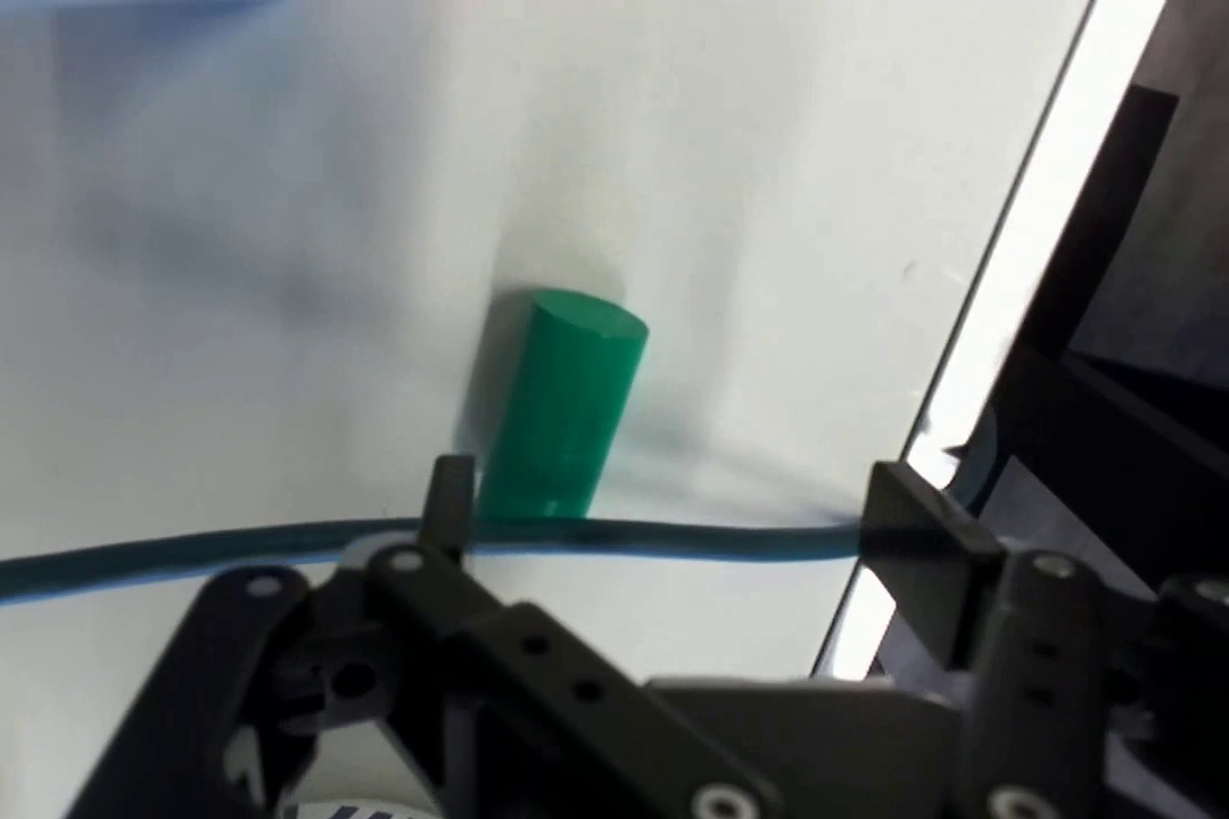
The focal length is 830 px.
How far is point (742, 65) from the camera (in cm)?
19.1
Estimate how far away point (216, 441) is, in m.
0.24
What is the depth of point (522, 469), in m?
0.20
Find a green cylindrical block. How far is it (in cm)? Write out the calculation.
Pixel: (583, 337)
Edges: (508, 398), (616, 428)
Apparent span = sqrt((616 - 508)^2 + (428 - 398)^2) = 112 px
Actual span ≈ 2.7 cm
Depth = focal length * actual span / apparent span = 830 * 2.7 / 112 = 20.0 cm
